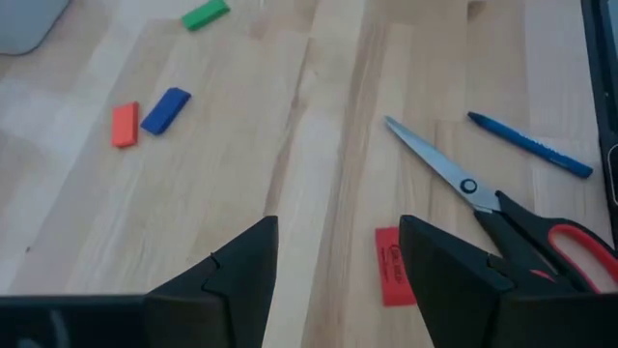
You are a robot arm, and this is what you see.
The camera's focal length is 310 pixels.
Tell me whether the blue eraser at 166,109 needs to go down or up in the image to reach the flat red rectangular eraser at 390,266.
Down.
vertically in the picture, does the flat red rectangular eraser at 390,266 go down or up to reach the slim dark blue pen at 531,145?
Up.
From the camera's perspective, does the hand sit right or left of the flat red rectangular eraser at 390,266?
Left.
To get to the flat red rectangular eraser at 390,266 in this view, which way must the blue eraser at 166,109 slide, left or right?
Right.
